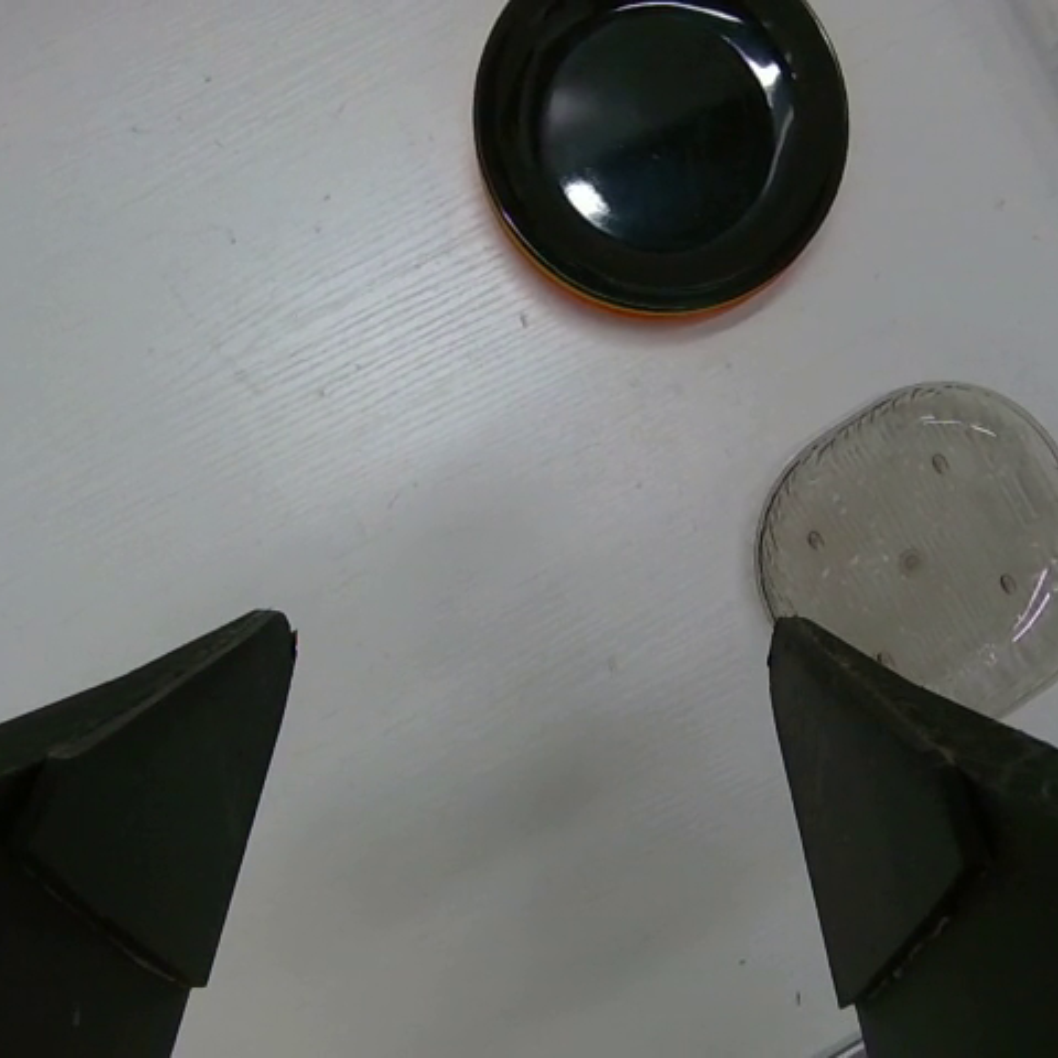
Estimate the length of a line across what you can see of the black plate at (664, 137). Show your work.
True size ≈ 14.7 cm
Edges: (479, 157), (845, 157)
Size in the image = 845 − 479 = 366 px
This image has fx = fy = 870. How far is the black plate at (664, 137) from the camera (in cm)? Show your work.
Distance = focal length × true size / size in the image = 870 × 14.7 / 366 = 34.9 cm
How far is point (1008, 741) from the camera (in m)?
0.089
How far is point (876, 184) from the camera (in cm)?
37.5
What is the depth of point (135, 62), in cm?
35.3
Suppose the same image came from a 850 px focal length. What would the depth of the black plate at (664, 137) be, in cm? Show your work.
Distance = focal length × true size / size in the image = 850 × 14.7 / 366 = 34.1 cm
